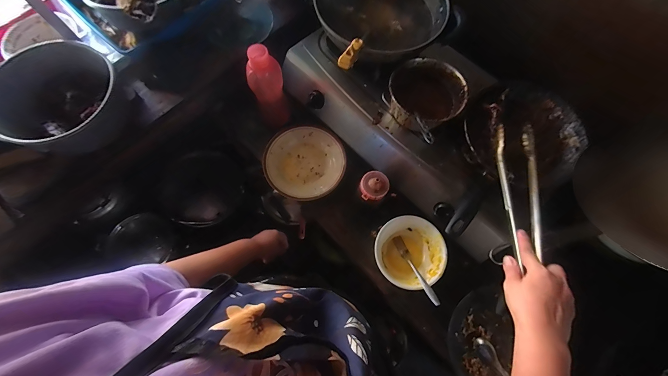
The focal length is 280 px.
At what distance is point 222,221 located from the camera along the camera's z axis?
4.274 feet

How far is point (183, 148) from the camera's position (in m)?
1.13

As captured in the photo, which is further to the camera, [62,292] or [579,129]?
[579,129]

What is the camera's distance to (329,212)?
50.09 inches

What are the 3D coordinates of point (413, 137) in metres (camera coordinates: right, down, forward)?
(0.189, -0.118, 0.672)

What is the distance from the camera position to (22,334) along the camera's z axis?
16.8cm

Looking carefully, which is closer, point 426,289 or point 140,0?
point 426,289

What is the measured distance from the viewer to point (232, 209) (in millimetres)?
1306

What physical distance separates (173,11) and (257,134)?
1.848 feet

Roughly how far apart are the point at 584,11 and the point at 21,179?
124.8 cm

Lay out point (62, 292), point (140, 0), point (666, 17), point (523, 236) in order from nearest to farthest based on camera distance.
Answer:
point (62, 292) < point (523, 236) < point (666, 17) < point (140, 0)

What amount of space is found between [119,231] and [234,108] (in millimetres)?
861

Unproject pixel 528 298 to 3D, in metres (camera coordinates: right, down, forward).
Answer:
(0.249, 0.142, 0.364)

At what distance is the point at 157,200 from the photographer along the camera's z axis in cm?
134.8

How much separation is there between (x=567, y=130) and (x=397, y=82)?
0.39 metres

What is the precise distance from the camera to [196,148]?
1.15 metres

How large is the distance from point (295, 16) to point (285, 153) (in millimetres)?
403

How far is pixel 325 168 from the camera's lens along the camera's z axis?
2.436ft

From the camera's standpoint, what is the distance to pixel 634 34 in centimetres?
57.4

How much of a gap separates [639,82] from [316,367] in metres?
0.85

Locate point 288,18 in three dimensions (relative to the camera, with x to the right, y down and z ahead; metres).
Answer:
(-0.133, -0.498, 0.836)

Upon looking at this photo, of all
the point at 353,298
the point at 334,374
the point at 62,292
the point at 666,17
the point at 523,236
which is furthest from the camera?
the point at 353,298

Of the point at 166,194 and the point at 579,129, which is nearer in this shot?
the point at 579,129
